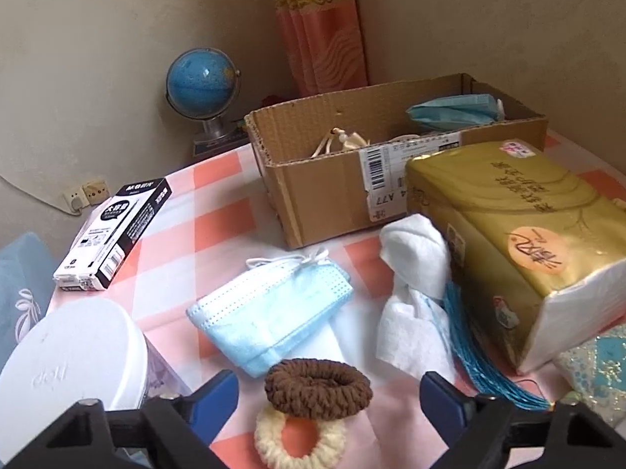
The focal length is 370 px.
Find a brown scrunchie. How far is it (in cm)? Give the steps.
Location: (313, 389)
Opposite edges: (265, 385), (372, 394)
Size in pixels = sqrt((372 - 265)**2 + (394 - 385)**2) = 107 px
Physical size ~ 4.7 cm
Depth = focal length * physical size / size in pixels = 370 * 4.7 / 107 = 16.3 cm
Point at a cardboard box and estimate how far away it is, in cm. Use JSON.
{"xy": [97, 254], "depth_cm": 28.6}
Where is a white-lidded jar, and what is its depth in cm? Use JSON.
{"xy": [88, 351], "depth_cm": 13.7}
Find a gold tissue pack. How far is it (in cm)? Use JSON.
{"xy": [549, 261], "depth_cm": 14.0}
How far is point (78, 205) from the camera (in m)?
1.086
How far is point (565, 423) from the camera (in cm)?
7.4
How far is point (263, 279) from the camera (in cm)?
19.0
